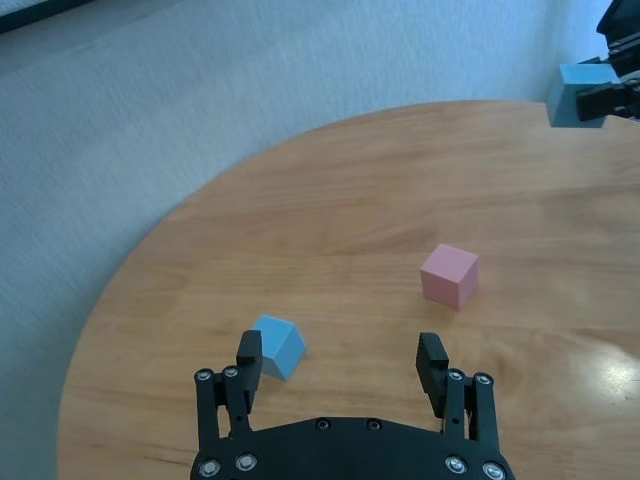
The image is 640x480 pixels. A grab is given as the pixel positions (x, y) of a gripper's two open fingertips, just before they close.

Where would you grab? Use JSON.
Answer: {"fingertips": [[408, 264], [506, 298]]}

